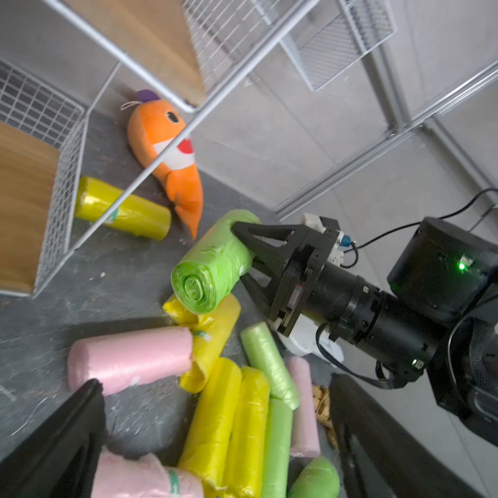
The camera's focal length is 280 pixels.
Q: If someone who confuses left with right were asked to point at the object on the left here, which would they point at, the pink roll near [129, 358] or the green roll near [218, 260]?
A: the green roll
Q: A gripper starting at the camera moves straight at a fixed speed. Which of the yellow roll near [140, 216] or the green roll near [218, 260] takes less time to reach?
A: the green roll
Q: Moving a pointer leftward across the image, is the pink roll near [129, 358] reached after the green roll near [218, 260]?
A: yes
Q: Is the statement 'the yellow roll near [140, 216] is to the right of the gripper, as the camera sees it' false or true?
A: false
